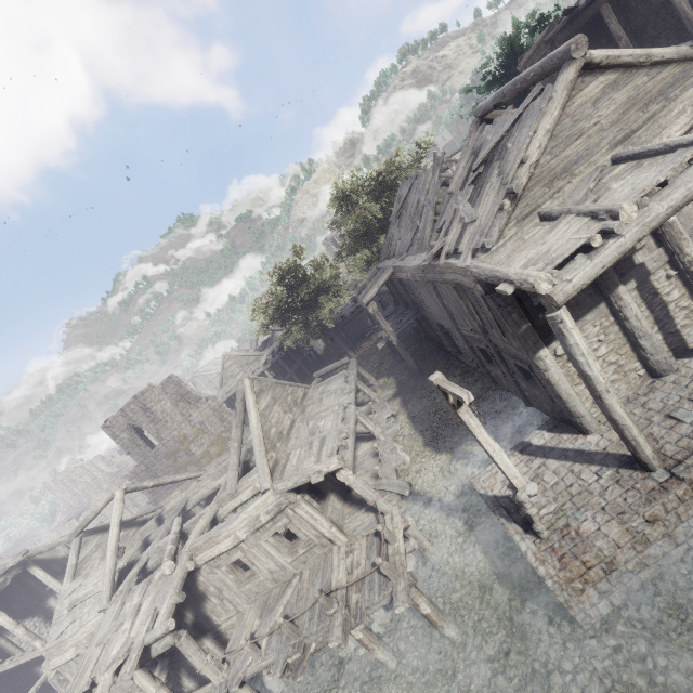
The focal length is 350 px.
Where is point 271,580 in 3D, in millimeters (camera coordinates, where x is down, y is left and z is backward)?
(8494, 2727, -12555)

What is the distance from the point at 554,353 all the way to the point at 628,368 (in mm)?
2258

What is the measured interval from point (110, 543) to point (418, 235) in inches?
785

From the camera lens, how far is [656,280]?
9570 millimetres

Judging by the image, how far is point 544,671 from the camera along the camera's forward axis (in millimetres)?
7707

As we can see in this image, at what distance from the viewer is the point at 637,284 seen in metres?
9.47

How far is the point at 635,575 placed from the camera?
25.0 feet

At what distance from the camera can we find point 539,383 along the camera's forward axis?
1048cm

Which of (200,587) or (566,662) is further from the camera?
(200,587)

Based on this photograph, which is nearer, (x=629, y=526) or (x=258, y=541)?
(x=629, y=526)

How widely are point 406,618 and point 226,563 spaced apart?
6.46 meters

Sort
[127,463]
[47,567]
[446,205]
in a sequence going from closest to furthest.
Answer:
[446,205]
[47,567]
[127,463]

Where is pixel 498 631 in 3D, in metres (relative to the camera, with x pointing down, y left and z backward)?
(7.31, -3.90, -8.88)

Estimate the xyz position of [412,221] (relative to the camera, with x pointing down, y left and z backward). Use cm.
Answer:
(-649, -340, -1797)

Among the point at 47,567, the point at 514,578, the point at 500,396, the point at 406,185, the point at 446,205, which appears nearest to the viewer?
the point at 514,578

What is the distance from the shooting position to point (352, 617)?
9.48m

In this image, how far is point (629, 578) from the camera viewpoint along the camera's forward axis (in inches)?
301

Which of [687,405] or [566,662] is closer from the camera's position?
[566,662]

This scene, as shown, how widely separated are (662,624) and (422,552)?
6.16 meters

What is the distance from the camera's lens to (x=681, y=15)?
1722 centimetres

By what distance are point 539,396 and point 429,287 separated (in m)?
6.04

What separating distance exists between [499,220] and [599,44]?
876 inches

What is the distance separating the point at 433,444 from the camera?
1586cm
